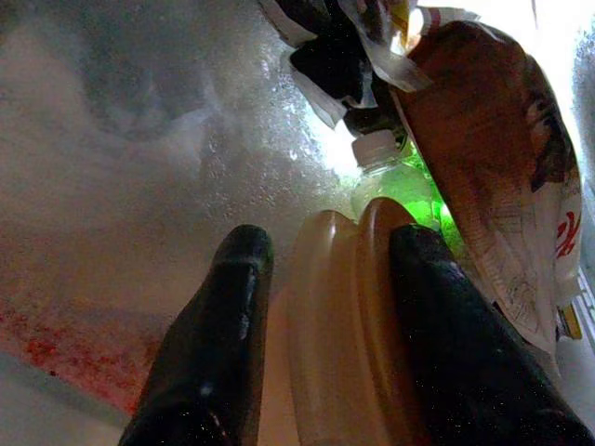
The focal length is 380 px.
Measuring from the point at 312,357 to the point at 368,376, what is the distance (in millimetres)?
12

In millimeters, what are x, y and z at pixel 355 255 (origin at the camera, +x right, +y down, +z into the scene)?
(12, 8, 88)

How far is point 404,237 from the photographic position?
3.50 inches

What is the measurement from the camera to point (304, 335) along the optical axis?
0.264 ft

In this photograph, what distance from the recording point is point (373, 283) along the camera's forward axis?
0.08 m

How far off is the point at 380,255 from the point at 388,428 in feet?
0.12

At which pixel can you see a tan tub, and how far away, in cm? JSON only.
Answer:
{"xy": [349, 326], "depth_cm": 7.7}

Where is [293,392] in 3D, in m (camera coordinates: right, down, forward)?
(-0.002, 0.035, 0.078)

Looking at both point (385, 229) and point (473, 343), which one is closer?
point (473, 343)

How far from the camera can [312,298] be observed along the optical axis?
0.09m

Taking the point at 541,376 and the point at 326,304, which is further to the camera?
the point at 326,304

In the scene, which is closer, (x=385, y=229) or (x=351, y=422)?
(x=351, y=422)

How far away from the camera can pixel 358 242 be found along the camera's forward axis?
91 millimetres

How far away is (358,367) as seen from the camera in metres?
0.07

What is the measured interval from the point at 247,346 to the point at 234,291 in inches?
0.44

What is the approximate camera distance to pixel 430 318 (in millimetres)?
67

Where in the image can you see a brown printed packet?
[493,158]

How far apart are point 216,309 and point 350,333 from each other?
0.03 meters

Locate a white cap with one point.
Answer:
(375, 148)

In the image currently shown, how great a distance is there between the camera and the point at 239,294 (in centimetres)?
7.2
